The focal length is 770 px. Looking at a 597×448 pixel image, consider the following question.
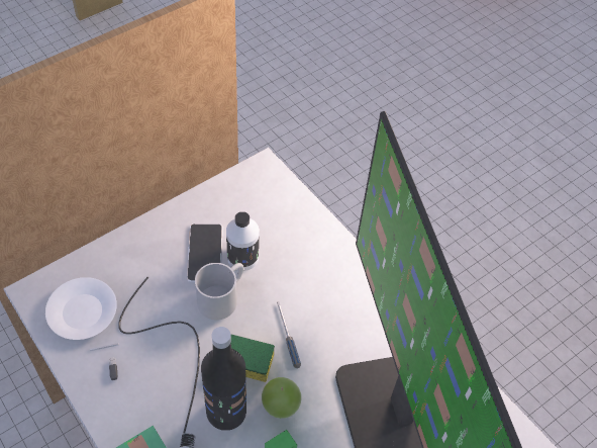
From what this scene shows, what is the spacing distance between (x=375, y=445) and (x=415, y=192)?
0.532m

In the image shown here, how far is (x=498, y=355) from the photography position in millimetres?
2526

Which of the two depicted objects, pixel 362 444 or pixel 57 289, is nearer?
pixel 362 444

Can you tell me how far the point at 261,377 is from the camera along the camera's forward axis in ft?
4.817

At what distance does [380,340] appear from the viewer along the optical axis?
1.549 metres

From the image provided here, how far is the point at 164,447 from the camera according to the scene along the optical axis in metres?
1.304

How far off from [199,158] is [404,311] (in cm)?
86.9

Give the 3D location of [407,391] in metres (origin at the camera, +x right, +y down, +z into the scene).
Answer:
(0.182, 0.281, 1.310)

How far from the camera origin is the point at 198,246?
64.96 inches

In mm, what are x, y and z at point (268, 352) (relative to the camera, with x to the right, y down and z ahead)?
(-59, 246, 1477)

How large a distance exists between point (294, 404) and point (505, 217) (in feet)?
5.505

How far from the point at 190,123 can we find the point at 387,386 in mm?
780

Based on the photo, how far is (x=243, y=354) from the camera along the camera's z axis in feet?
4.828

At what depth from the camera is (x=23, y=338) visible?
200.1 centimetres

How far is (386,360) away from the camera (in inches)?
59.56

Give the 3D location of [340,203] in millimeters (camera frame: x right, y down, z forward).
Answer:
(156, -75, 2859)

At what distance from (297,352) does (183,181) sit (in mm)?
656

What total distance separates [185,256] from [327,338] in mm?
354

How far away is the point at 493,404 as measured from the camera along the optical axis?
95.1 centimetres
